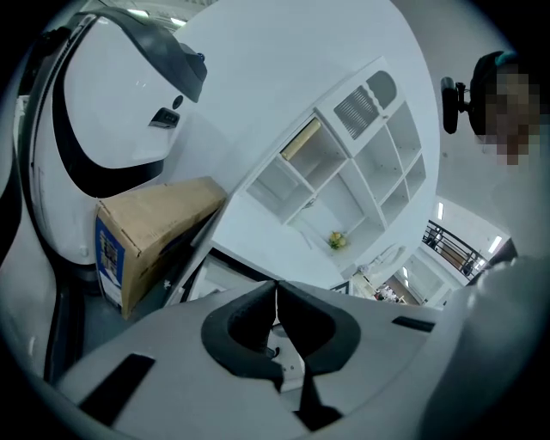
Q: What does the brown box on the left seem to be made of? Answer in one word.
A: Cardboard
Q: Quick check: how far is the white wall shelf @ (x=362, y=163) from pixel (x=321, y=213)? Reply in plain English.
A: They're about 52.6 centimeters apart.
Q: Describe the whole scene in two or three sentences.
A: A wide-angle view shows a gripper with two black jaws at the bottom, facing a white shelving unit with open compartments, one of which holds a small plant-like item. On the left are a brown box and a large white and black machine-like object. At the upper right is a person whose face is pixelated, and there are bright ceiling lights in the background.
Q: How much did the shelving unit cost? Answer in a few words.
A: Can't tell from the photo.
Q: Depth of the white wall shelf @ (x=362, y=163) from the viewer? Reply in plain English.
A: Maybe 87.6 centimeters.
